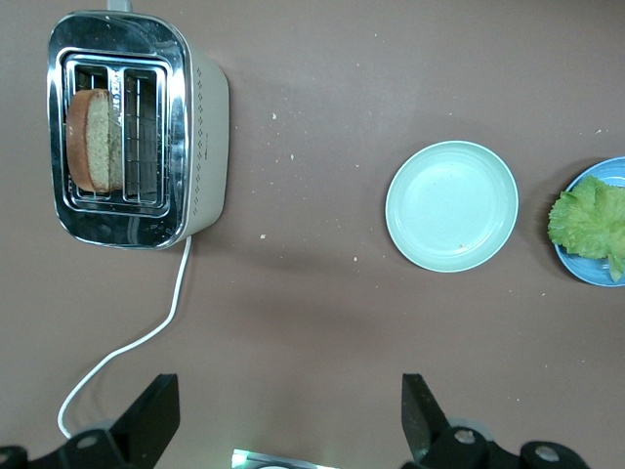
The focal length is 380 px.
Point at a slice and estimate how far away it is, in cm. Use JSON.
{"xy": [92, 126], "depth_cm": 36.7}
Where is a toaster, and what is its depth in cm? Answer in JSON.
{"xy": [168, 90], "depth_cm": 39.2}
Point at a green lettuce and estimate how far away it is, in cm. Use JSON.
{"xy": [587, 217], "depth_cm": 54.6}
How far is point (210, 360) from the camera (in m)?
0.649
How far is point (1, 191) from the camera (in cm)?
60.3
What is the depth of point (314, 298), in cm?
62.2
